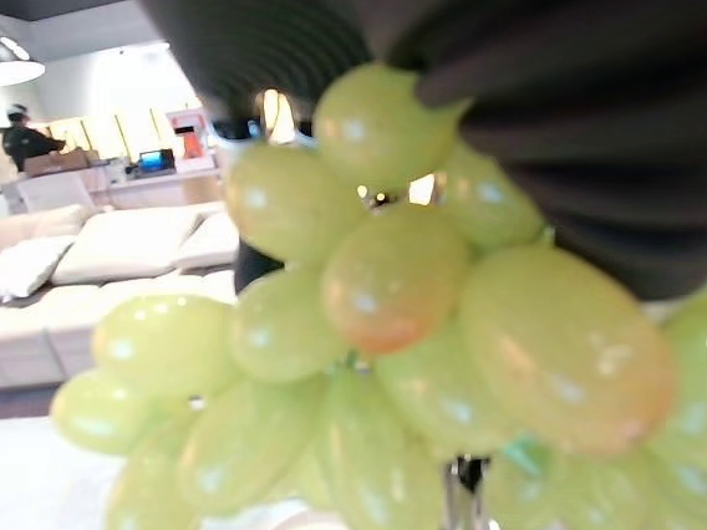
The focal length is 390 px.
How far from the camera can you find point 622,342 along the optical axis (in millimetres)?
67

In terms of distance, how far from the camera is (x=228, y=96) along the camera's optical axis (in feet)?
0.27

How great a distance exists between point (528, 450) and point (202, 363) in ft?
0.31

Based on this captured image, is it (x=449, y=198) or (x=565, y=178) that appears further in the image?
(x=449, y=198)

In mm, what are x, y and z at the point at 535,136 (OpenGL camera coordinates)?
(28, 19, -60)

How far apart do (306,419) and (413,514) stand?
0.03 meters

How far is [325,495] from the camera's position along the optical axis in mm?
92

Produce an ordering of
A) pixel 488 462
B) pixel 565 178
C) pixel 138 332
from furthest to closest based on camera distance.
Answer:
pixel 488 462 > pixel 138 332 > pixel 565 178

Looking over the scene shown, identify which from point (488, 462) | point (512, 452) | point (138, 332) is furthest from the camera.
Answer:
point (488, 462)

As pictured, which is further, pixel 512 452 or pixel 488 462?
pixel 488 462

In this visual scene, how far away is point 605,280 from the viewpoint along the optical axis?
0.07 metres

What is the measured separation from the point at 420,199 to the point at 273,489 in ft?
0.27

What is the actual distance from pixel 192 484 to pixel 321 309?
0.169 ft

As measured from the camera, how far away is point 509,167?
70 mm

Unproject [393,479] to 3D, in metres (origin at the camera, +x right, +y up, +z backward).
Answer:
(0.009, -0.049, -0.084)

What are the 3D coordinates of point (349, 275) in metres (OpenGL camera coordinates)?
(-0.001, -0.002, -0.075)

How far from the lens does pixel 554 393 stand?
0.07 m

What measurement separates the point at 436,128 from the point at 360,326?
41 mm

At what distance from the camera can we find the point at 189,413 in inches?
3.68

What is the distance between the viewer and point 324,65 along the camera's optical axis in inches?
3.06

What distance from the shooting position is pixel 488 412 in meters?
0.08
